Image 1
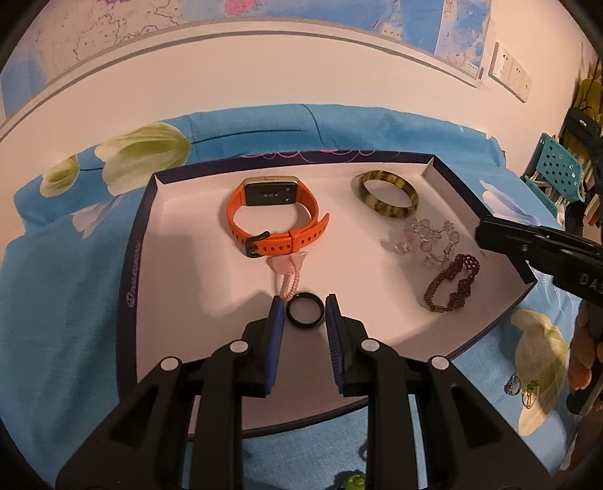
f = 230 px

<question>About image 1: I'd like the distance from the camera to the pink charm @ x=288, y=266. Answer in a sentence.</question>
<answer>It's about 0.144 m away.</answer>
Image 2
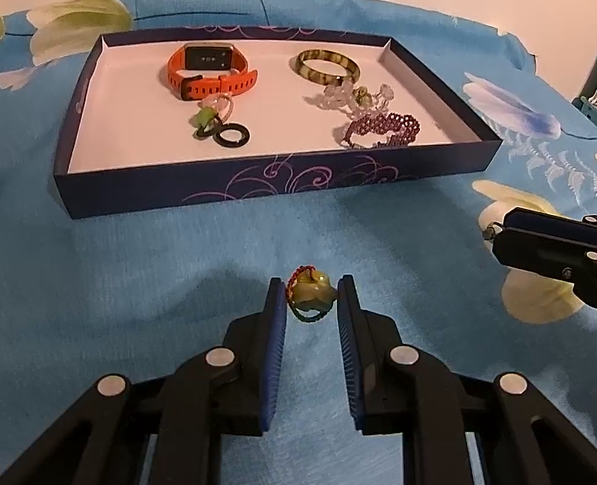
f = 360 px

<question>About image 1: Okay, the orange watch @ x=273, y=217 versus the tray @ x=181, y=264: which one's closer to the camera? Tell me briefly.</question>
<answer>The tray, by the look of it.</answer>
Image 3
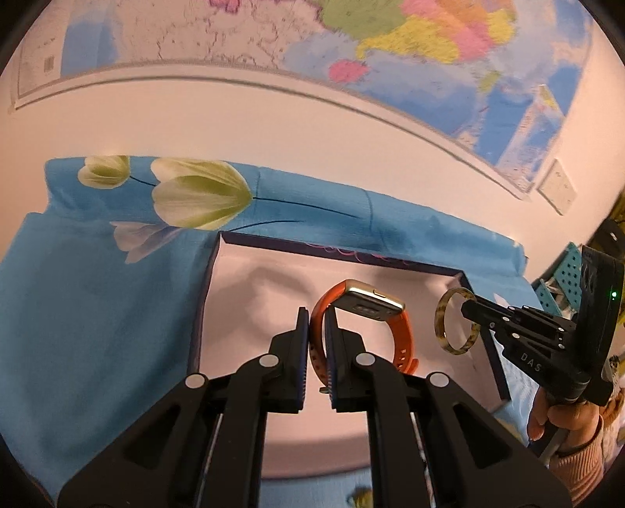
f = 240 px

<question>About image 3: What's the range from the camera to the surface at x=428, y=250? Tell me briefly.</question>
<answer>Roughly 0.354 m from the viewpoint.</answer>
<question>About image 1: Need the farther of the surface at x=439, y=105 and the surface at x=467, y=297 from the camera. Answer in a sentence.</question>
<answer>The surface at x=439, y=105, it's more distant.</answer>
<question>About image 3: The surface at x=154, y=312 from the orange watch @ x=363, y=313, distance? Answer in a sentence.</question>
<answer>The distance is about 0.154 m.</answer>
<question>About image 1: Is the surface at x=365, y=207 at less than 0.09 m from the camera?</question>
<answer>no</answer>
